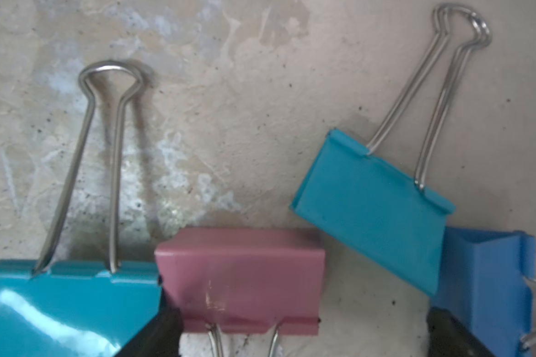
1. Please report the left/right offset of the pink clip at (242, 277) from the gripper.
It comes to 0.020 meters to the left.
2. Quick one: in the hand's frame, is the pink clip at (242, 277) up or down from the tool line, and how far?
0.012 meters up in the tool frame.
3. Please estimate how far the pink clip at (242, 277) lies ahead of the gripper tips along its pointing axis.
0.008 meters.
